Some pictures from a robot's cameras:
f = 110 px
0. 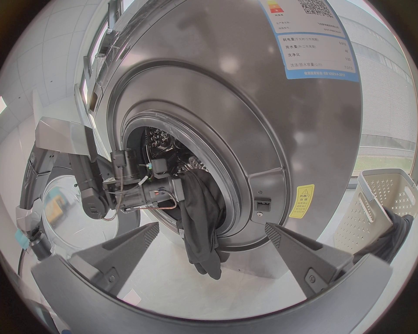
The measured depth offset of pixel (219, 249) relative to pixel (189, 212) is 6.3 cm.
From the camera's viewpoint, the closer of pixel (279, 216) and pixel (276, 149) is pixel (276, 149).
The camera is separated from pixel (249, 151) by 11.3 cm.
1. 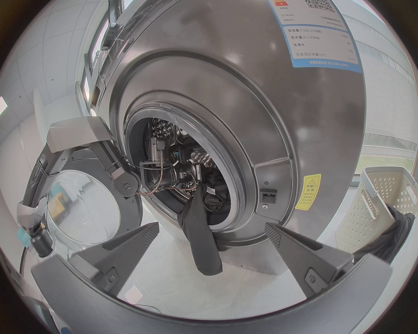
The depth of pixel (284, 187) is 11.8 cm.
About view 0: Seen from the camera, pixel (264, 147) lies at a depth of 10.1 cm.
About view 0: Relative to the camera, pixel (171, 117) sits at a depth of 13.4 cm.
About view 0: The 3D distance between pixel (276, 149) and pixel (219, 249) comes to 32.2 cm.
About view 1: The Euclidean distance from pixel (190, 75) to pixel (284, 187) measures 16.5 cm.
